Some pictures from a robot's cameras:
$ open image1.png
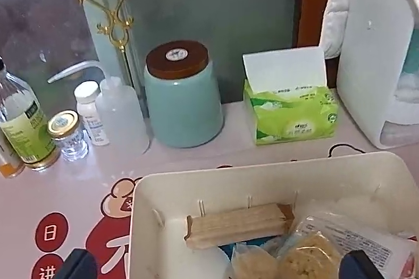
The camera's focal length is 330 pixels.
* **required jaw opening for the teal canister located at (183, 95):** 4.1 inches
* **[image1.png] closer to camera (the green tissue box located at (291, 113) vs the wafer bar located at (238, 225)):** the wafer bar
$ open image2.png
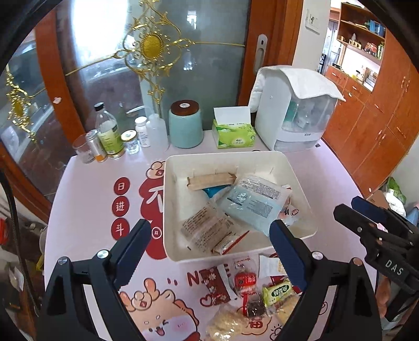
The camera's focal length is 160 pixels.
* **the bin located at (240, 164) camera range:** 16.9 inches
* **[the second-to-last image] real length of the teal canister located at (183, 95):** 6.3 inches
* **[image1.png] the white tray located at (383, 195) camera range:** 15.1 inches
